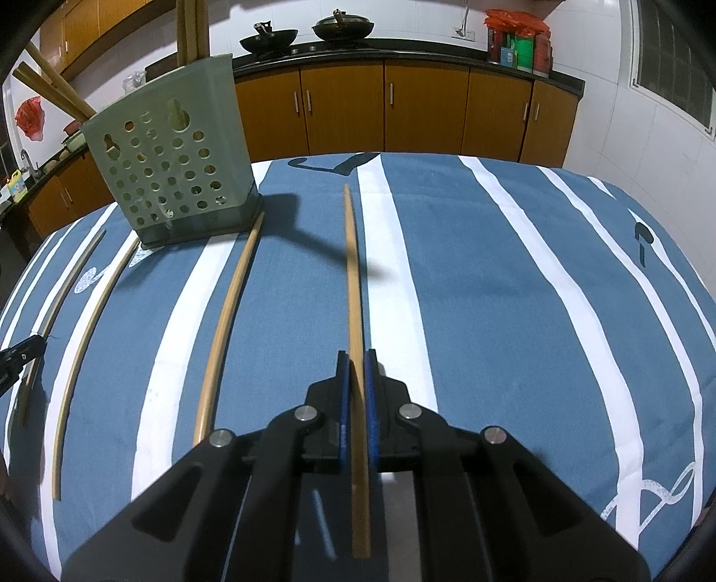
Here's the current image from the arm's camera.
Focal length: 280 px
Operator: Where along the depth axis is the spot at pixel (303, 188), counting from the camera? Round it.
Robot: approximately 26 centimeters
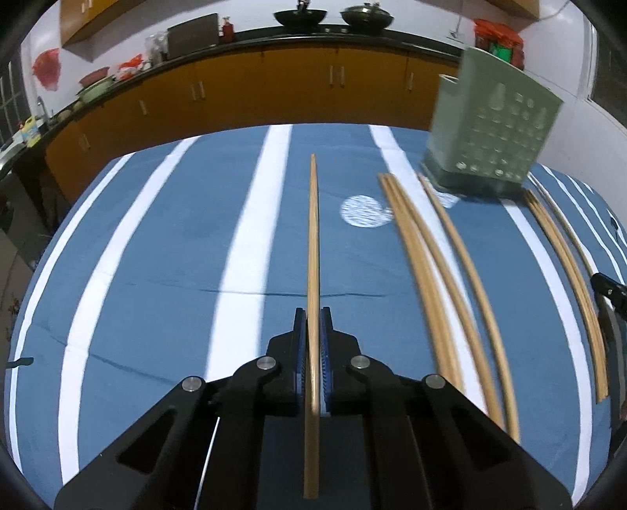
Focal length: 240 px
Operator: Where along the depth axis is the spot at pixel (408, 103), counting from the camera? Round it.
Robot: approximately 112 centimeters
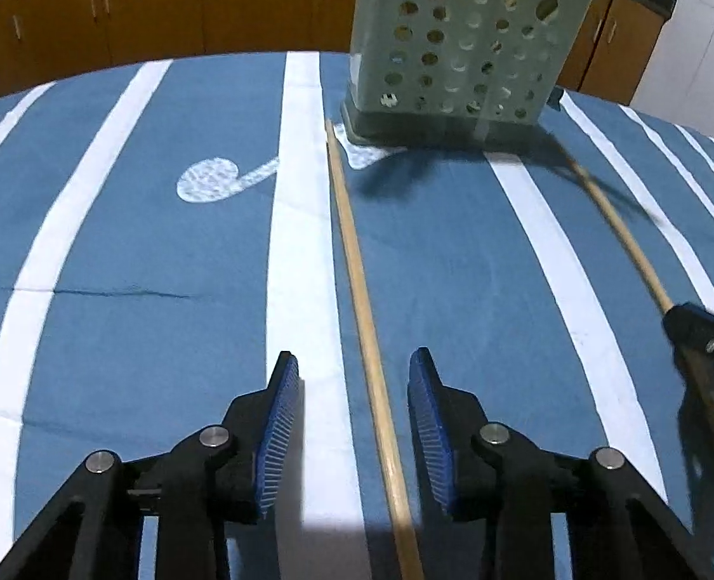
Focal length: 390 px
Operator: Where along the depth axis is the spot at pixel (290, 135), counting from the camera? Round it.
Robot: approximately 23 centimeters
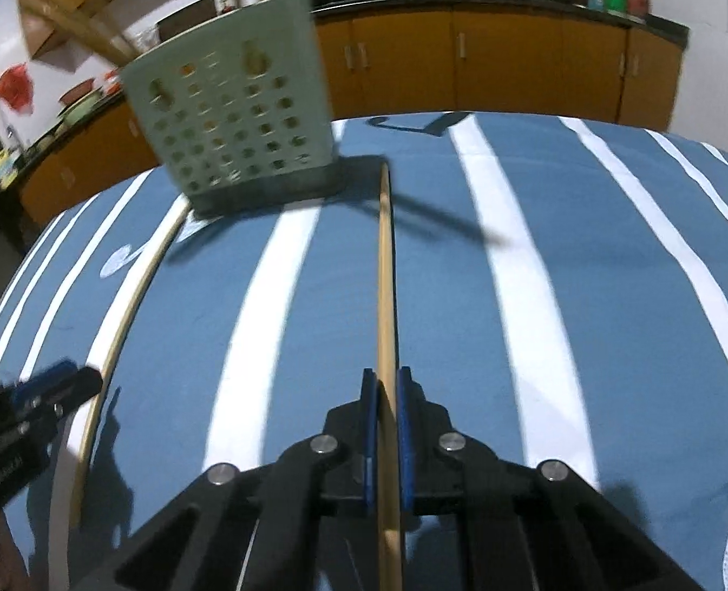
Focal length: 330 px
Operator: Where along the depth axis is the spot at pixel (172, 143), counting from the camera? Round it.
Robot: approximately 19 centimeters
